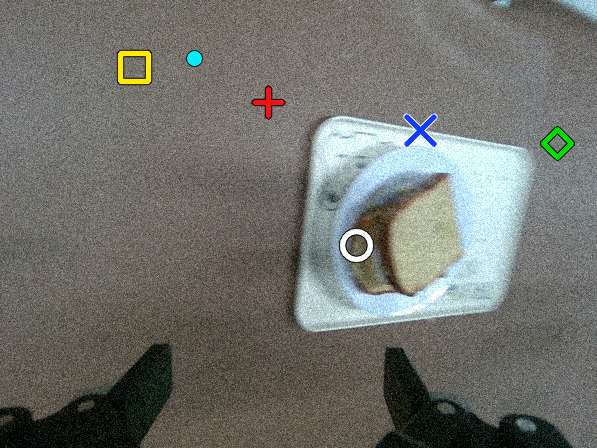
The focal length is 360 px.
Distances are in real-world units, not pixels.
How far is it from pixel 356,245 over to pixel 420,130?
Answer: 17.6 cm.
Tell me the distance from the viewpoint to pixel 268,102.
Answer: 38.9 cm.
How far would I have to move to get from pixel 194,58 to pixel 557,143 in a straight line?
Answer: 59.2 cm.
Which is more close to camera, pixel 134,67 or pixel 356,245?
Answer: Pixel 134,67.
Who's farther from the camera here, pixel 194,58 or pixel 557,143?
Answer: Pixel 557,143.
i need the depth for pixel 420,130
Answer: 46.4 cm.
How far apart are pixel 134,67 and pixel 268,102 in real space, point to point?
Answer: 13.2 cm.
